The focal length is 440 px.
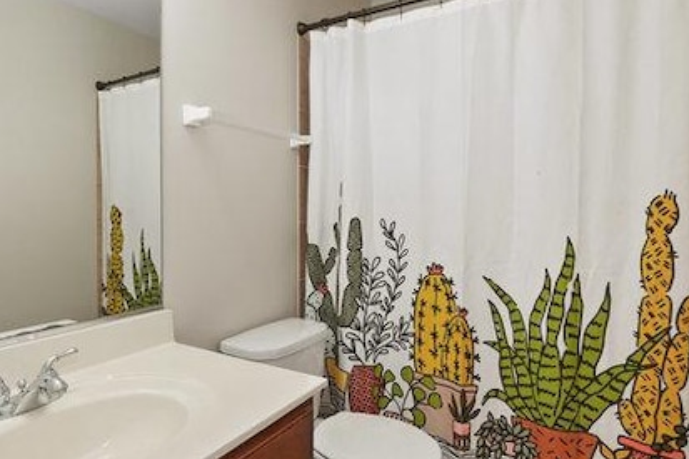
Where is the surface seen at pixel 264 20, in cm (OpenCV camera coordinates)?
(-33, -83, 171)

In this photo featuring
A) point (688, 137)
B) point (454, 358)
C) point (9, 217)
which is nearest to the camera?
point (9, 217)

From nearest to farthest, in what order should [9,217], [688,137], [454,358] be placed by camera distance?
1. [9,217]
2. [688,137]
3. [454,358]

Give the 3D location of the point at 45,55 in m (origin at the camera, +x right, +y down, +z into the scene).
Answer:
(-0.73, -0.42, 0.99)

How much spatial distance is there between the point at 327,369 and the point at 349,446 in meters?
0.53

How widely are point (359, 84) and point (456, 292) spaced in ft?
3.00

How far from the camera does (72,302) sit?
3.50 feet

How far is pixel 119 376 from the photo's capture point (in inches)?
40.5

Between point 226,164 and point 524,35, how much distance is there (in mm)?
1120

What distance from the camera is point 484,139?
1.64m

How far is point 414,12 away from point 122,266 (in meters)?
1.40

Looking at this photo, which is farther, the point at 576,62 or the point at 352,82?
the point at 352,82

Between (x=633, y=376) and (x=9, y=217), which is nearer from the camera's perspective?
(x=9, y=217)

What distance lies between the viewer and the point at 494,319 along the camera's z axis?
164cm

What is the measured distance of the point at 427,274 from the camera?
68.2 inches

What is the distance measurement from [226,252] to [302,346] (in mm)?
445

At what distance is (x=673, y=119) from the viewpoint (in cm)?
142

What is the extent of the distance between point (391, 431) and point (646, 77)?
1364 millimetres

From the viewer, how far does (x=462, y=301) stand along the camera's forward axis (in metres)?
1.68

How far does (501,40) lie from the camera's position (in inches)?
63.0

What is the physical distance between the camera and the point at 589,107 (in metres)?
1.51

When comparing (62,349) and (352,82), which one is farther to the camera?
(352,82)

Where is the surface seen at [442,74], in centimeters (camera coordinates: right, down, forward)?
(35, -58, 169)
